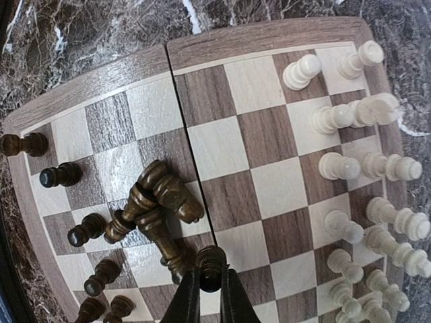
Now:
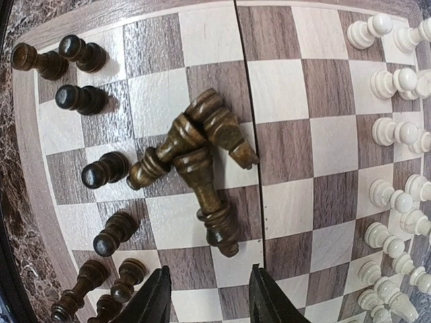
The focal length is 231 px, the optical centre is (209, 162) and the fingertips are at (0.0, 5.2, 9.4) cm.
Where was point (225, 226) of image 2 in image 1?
[184, 268]
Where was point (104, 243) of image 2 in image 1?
[92, 286]
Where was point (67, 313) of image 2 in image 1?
out of view
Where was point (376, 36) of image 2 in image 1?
[306, 78]
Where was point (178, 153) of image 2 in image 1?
[138, 214]
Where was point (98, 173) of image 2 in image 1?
[79, 235]
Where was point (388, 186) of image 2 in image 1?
[342, 216]
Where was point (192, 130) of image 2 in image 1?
[142, 199]
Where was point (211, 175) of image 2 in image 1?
[166, 230]
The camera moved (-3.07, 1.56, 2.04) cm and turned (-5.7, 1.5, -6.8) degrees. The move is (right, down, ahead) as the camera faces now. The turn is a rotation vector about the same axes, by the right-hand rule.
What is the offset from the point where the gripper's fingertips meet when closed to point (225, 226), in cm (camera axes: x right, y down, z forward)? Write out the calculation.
Same point in image 1: (184, 268)
Lens distortion: noticeable, but triangulation still works here
With the camera's turn undone = (184, 268) rotated by (5.7, -1.5, 6.8) degrees = (168, 238)
Disparity in x = 168 - 225 = -57 px
Pixels from centre = 168 - 209 = -41 px
Depth = (focal length × move right - pixels from centre × move ahead) / disparity = (231 × (-3.07) - (-41) × 2.04) / (-57) = (-709.17 - (-83.64)) / (-57) = -625.53 / (-57) = 11.0 cm
Right of the camera = (x - centre x) × depth / focal length = (225 - 209) × 11.0 / 231 = 0.8 cm
Down from the camera = (y - centre y) × depth / focal length = (226 - 162) × 11.0 / 231 = 3.0 cm
Offset = (right, down, depth) - fingertips = (0.8, 3.0, 11.0) - (0.0, 5.2, 9.4) = (0.8, -2.2, 1.6) cm
Between the fingers? no
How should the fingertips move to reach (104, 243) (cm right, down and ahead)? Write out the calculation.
Same point in image 1: (92, 286)
Lens distortion: too large to triangulate
Depth by eye ≈ 9.1 cm
Right of the camera ≈ -4.6 cm
Down from the camera ≈ 3.6 cm
Offset = (right, down, depth) - fingertips = (-4.6, 3.6, 9.1) - (0.0, 5.2, 9.4) = (-4.6, -1.6, -0.3) cm
Between the fingers? maybe
